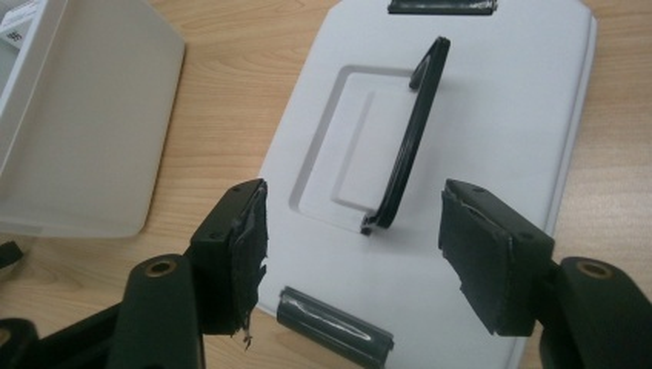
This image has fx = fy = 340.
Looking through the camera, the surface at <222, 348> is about 24 centimeters away.
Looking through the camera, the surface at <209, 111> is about 31 centimeters away.
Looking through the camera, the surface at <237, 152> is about 29 centimeters away.
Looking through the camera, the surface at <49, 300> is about 32 centimeters away.
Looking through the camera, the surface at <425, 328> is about 17 centimeters away.
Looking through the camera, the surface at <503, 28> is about 20 centimeters away.
